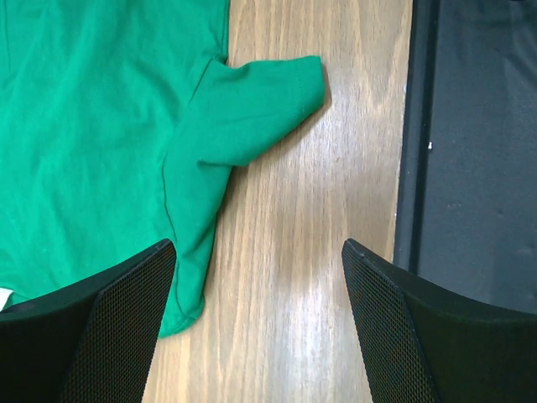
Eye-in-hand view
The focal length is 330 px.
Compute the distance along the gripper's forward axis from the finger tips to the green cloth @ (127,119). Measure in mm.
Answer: 140 millimetres
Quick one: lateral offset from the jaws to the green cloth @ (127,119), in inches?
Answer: left 4.3 inches
